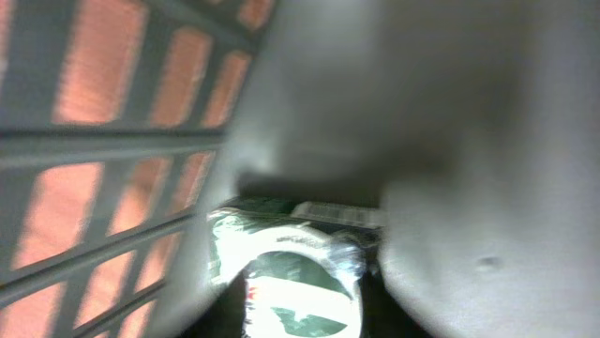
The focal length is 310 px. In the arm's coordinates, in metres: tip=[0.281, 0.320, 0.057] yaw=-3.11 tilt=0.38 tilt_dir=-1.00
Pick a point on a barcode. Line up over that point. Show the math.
Barcode: pixel (352, 216)
Where the gripper would land: (301, 273)
Error right in the image ≈ 0.014 m
Error up in the image ≈ 0.014 m
Image right, in the arm's axes = (cos(yaw), sin(yaw)) = (cos(-3.11), sin(-3.11)) = (-1.000, -0.032)
Image up, in the arm's axes = (-sin(yaw), cos(yaw)) = (0.032, -1.000)
Move = error right * image right + error up * image up = 0.014 * (-1.000, -0.032) + 0.014 * (0.032, -1.000) = (-0.014, -0.014) m
New position = tip + move = (0.281, 0.320) + (-0.014, -0.014) = (0.267, 0.306) m
Distance to move = sqrt((-0.014)^2 + (-0.014)^2) = 0.01980 m
Lined up before moving (within 0.02 m)? 0.01980 < 0.02, so yes
